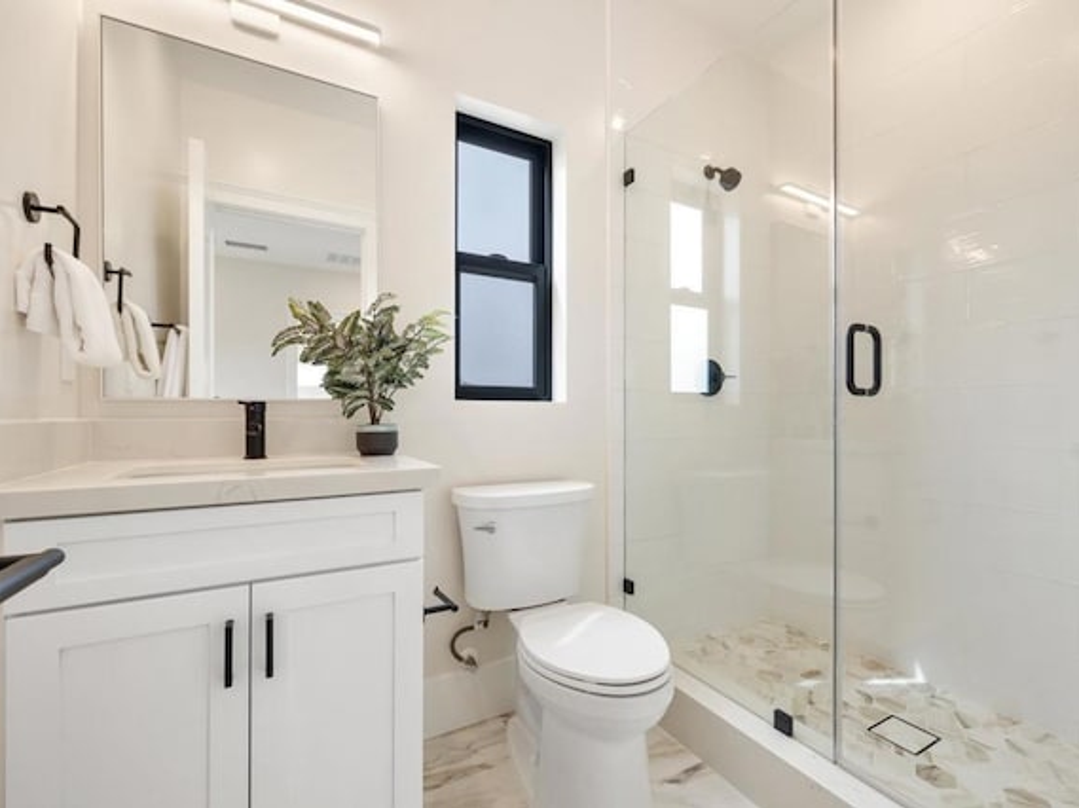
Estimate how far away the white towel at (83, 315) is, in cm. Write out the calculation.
Edges: (67, 253), (97, 368)
Actual size ≈ 22.4 cm
Size in the image = √((97 − 67)² + (368 − 253)²) = 119 px
Focal length ≈ 550 px
Depth = focal length × actual size / size in the image = 550 × 22.4 / 119 = 103.5 cm
